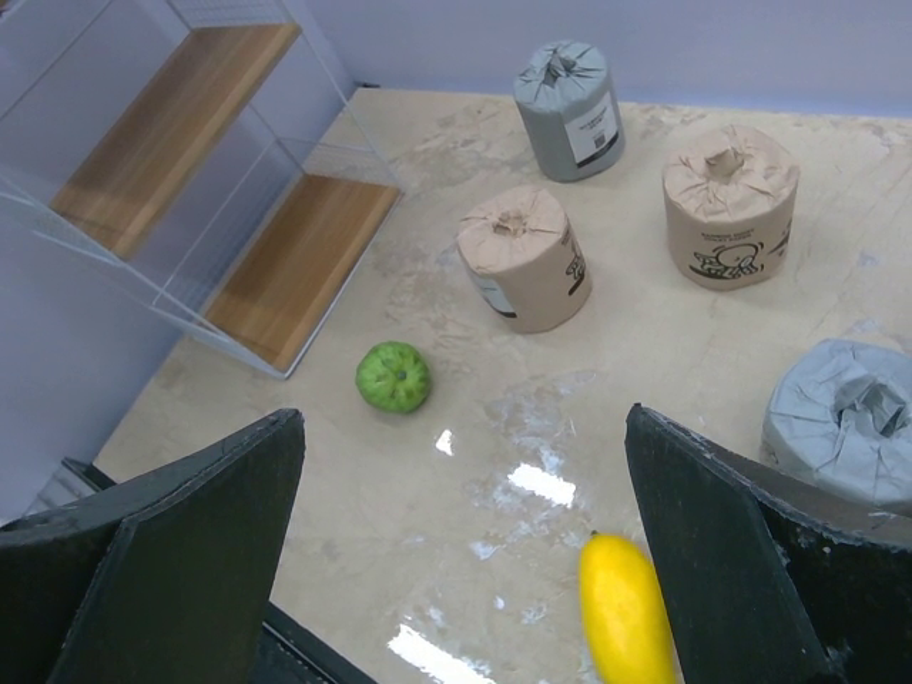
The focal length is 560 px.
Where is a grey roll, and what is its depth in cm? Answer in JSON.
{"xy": [565, 89], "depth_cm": 58.0}
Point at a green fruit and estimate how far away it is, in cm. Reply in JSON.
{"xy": [394, 376], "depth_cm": 55.2}
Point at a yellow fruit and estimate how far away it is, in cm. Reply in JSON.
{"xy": [624, 620], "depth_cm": 39.2}
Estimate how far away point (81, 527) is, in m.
0.07
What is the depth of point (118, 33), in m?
0.67
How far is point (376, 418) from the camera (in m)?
0.61
